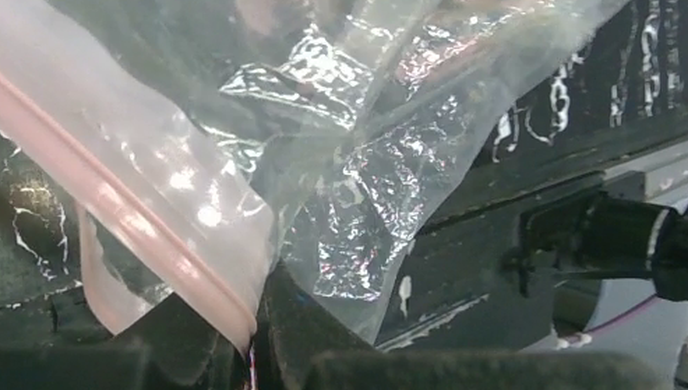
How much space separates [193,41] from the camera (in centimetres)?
26.0

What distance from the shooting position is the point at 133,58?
0.798 feet

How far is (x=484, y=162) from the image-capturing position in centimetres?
45.0

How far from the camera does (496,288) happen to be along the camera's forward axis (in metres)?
0.486

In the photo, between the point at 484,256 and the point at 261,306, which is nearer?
the point at 261,306

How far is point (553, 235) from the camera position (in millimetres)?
517

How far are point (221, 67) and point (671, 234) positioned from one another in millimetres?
376

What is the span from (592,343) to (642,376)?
621mm

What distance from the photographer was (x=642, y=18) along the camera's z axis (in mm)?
579

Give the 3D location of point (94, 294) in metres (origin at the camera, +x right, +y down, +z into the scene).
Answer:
(-0.111, 0.044, 0.257)

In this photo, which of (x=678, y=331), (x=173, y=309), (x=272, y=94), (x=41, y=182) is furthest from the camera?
(x=678, y=331)

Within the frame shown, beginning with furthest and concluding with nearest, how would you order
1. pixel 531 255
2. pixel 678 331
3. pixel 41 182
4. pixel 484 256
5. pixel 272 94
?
pixel 678 331 > pixel 531 255 > pixel 484 256 > pixel 272 94 > pixel 41 182

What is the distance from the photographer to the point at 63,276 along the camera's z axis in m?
0.249

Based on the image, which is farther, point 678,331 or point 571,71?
point 678,331

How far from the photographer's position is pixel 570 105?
51.8 cm

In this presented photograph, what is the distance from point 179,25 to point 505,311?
35.5 centimetres

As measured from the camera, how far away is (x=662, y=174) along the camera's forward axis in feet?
2.173

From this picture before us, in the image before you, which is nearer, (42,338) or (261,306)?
(261,306)

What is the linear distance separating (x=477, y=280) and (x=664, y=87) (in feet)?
1.054

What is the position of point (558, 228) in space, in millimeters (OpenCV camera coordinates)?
(172, 27, 522)

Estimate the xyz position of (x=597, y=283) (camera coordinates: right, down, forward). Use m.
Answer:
(0.227, 0.079, 0.586)

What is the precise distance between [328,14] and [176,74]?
0.084 meters
